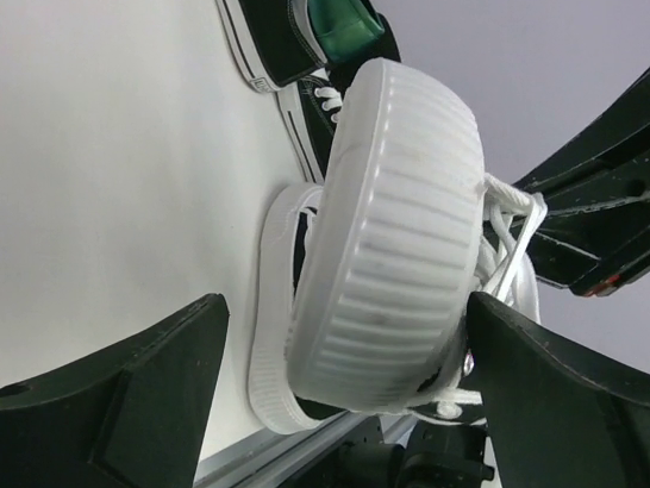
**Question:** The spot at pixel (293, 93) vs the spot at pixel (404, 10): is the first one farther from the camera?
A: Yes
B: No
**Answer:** B

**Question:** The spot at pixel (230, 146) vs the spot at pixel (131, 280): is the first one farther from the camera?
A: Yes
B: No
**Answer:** A

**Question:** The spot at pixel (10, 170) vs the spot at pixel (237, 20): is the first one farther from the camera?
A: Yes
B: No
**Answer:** B

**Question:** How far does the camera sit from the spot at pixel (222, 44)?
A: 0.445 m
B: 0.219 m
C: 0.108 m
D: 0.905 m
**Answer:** A

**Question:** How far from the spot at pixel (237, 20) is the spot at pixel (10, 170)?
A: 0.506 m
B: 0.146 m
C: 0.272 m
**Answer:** C

